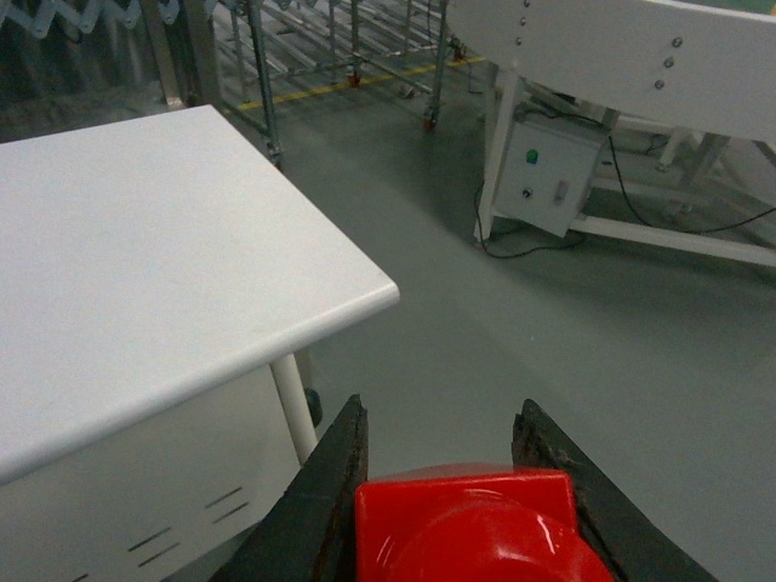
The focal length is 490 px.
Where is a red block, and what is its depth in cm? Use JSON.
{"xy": [479, 528], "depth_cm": 6.1}
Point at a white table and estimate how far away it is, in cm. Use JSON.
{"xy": [146, 255], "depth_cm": 46.5}
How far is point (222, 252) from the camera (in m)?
0.469
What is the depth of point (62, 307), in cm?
41.0
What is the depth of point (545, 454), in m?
0.081
